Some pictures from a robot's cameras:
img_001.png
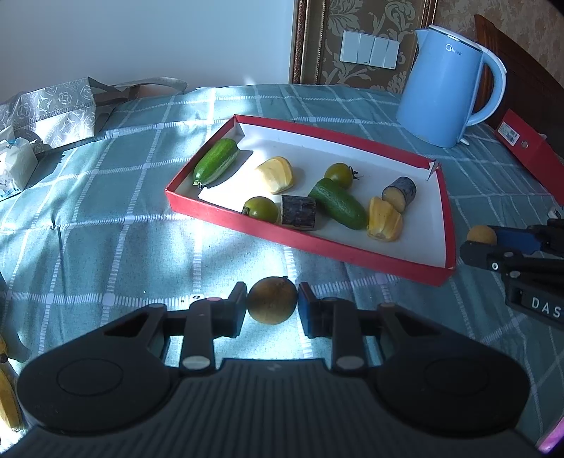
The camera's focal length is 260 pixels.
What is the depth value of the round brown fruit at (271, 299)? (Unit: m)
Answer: 0.136
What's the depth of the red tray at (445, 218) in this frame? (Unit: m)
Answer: 0.263
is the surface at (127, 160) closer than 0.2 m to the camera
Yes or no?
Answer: no
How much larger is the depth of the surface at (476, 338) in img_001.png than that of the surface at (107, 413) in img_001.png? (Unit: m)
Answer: 0.161
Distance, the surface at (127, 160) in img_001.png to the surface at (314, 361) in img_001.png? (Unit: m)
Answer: 0.394
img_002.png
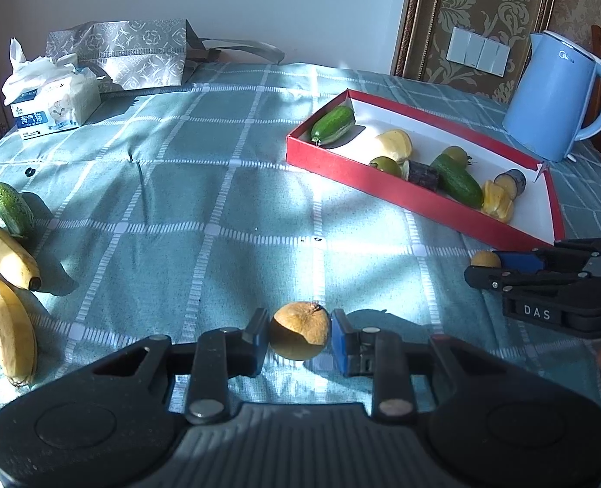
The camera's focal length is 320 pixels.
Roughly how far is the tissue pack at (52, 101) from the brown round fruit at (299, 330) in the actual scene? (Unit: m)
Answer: 0.476
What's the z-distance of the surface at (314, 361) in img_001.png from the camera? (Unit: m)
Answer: 0.060
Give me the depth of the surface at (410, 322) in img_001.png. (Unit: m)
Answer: 0.079
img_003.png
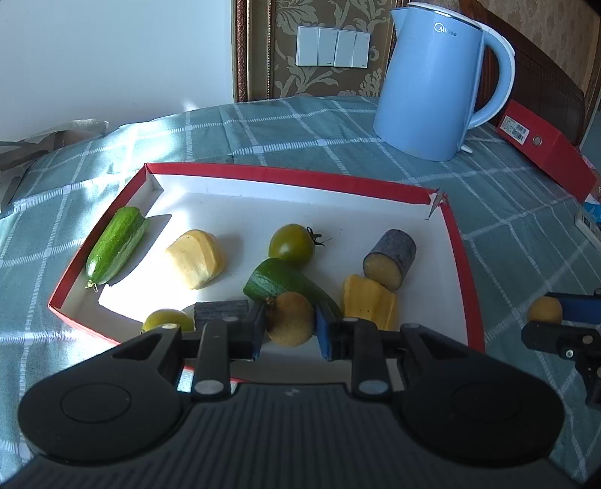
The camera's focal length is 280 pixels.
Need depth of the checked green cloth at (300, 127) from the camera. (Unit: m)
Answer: 0.407
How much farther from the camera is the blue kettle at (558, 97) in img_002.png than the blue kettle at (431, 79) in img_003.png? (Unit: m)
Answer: 0.081
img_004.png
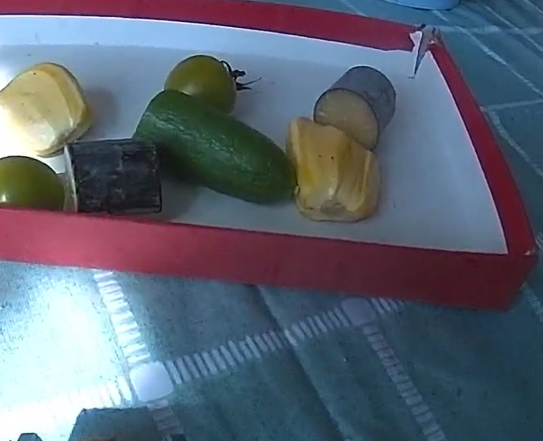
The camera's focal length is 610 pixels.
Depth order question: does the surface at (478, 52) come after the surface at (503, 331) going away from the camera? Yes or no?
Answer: yes
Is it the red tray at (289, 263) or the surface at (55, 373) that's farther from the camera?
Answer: red tray at (289, 263)
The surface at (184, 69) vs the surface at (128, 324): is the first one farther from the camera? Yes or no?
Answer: yes
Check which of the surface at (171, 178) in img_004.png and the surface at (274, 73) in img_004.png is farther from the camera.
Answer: surface at (274, 73) in img_004.png
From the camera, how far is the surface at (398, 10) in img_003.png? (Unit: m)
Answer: 0.280
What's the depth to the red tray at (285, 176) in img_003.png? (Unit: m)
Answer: 0.266
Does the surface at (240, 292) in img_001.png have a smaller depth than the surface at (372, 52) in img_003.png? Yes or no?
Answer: yes
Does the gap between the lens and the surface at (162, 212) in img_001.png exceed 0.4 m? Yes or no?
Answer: no
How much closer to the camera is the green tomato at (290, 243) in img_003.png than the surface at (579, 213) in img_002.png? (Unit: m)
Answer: 0.145
